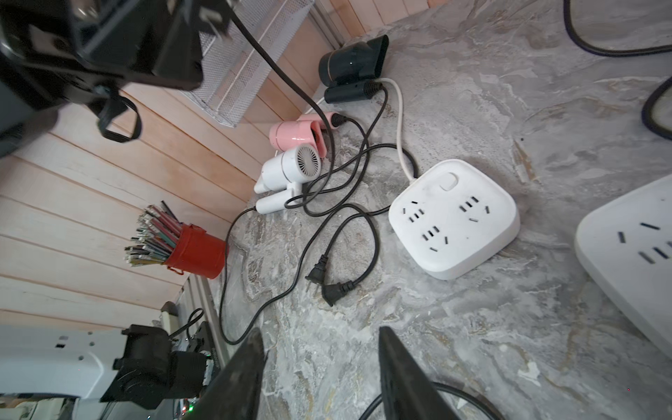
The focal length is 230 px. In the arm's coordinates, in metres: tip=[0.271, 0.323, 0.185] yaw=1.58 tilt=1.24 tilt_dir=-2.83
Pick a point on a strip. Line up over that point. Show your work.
Strip: at (453, 217)
Going straight down, the gripper lands at: (456, 374)
Gap right in the image ≈ 0.043 m
Gap up in the image ≈ 0.113 m
Image right, in the arm's axes = (cos(yaw), sin(yaw)) = (cos(1.58), sin(1.58)) = (-0.009, 1.000)
Image up, in the arm's axes = (-sin(yaw), cos(yaw)) = (-1.000, -0.009)
Move = gap right × image right + gap up × image up = 0.043 × (-0.009, 1.000) + 0.113 × (-1.000, -0.009) = (-0.113, 0.042) m
Goal = tip + move = (0.271, 0.323) + (-0.113, 0.042) = (0.158, 0.365) m
Distance to move = √((-0.113)² + 0.042²) = 0.121 m
Lined up before the move (within 0.02 m)? 0.121 ≥ 0.02, so no
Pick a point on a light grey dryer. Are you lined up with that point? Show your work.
Light grey dryer: at (290, 168)
Going straight down, the gripper lands at: (456, 374)
Gap right in the image ≈ -0.170 m
Gap up in the image ≈ 0.294 m
Image right, in the arm's axes = (cos(yaw), sin(yaw)) = (cos(1.58), sin(1.58)) = (-0.009, 1.000)
Image up, in the arm's axes = (-sin(yaw), cos(yaw)) = (-1.000, -0.009)
Move = gap right × image right + gap up × image up = -0.170 × (-0.009, 1.000) + 0.294 × (-1.000, -0.009) = (-0.292, -0.173) m
Goal = tip + move = (0.271, 0.323) + (-0.292, -0.173) = (-0.021, 0.150) m
Distance to move = √((-0.292)² + (-0.173)²) = 0.339 m
Lined up (within 0.02 m)? 0.339 ≥ 0.02, so no
